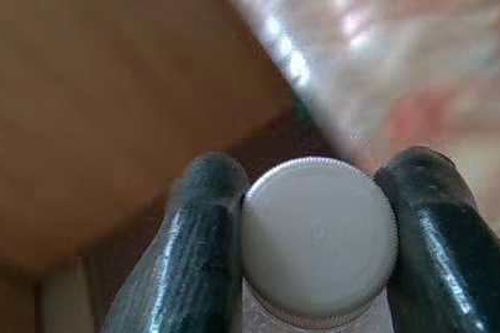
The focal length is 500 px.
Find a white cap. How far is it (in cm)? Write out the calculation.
Pixel: (319, 234)
Opposite edges: (315, 157), (322, 319)
Size in pixels = sqrt((322 - 315)^2 + (319 - 157)^2) = 162 px
True size: about 2.8 cm
Depth = focal length * true size / size in pixels = 500 * 2.8 / 162 = 8.6 cm
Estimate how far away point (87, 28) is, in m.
0.997
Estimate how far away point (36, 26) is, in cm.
95.8
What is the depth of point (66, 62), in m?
1.026
